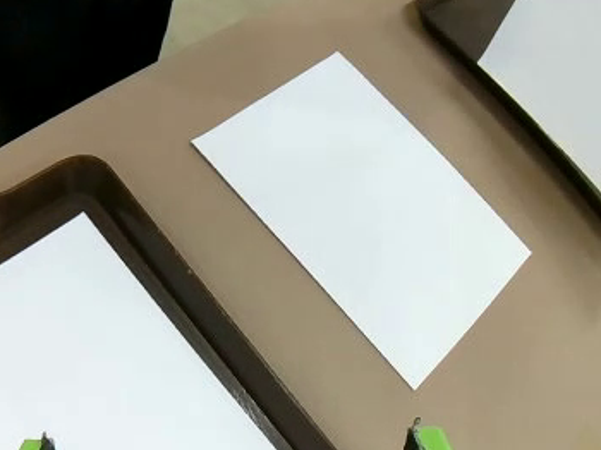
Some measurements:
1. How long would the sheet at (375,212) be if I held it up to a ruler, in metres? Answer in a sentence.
The object referred to as the sheet at (375,212) is roughly 0.293m long.
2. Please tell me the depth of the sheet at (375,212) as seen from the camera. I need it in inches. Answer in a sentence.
In this image, the depth of the sheet at (375,212) is roughly 22.3in.
